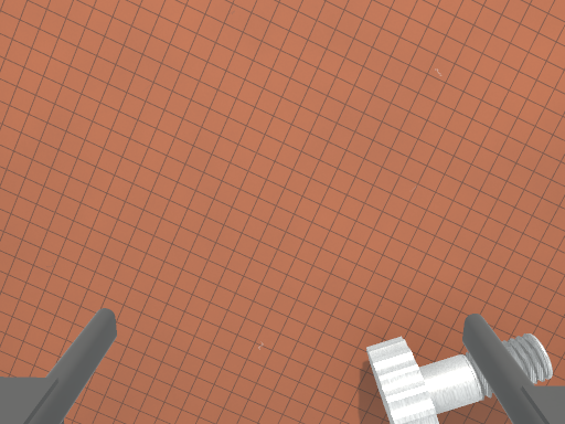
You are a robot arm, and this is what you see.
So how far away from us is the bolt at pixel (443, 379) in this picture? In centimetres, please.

19.9 cm

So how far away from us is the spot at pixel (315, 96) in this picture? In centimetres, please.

21.6 cm

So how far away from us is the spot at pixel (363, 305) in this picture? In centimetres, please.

22.7 cm

